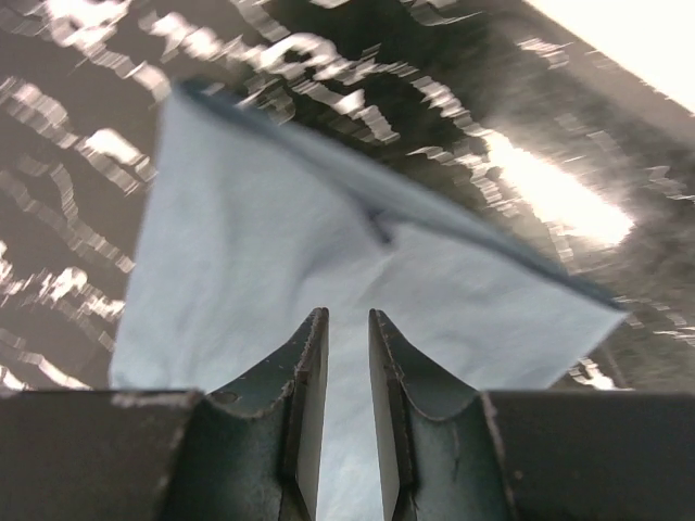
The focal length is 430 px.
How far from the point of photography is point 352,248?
0.708ft

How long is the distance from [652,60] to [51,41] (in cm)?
25.8

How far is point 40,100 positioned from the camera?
213mm

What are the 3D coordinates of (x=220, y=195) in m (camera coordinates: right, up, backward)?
(-0.067, 0.036, -0.217)

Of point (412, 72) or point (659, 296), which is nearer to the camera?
point (412, 72)

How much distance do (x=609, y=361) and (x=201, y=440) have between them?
0.23m

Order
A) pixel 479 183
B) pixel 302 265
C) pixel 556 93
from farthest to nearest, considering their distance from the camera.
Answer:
pixel 302 265, pixel 479 183, pixel 556 93

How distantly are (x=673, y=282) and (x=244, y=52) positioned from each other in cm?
21.7

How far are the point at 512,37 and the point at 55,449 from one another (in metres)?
0.18

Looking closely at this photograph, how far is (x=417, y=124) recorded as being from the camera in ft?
0.60

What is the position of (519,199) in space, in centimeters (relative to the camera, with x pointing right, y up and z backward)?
(7.4, 2.9, -18.8)

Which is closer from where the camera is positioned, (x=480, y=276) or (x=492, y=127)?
(x=492, y=127)

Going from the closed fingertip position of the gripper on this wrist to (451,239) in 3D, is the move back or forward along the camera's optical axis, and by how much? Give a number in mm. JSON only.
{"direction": "forward", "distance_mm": 53}

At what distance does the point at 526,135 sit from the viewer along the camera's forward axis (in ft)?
0.58

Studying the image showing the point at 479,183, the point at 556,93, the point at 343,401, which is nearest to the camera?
the point at 556,93

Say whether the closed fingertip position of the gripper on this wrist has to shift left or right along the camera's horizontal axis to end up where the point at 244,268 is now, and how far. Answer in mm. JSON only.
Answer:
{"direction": "left", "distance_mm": 57}

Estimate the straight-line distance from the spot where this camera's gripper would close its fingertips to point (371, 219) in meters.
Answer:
0.07

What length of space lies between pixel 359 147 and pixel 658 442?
174 millimetres

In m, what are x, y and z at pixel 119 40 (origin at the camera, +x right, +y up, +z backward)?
(-0.106, 0.102, -0.192)

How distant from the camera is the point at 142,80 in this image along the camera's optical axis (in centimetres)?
19.8

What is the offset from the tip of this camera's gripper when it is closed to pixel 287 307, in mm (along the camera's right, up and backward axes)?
(-35, -5, -92)

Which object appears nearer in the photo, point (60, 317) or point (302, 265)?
point (302, 265)

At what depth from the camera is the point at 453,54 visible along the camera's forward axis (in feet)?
0.55

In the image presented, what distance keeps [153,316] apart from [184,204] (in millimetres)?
83

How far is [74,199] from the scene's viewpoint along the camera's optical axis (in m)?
0.24

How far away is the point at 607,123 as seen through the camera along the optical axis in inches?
6.60

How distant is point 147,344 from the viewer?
0.900 feet
